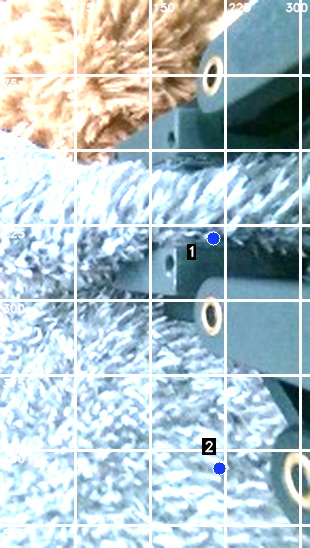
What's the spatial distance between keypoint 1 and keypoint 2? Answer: approx. 4.9 centimeters
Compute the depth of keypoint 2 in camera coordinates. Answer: approx. 9.8 centimeters
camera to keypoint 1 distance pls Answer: approx. 8.2 centimeters
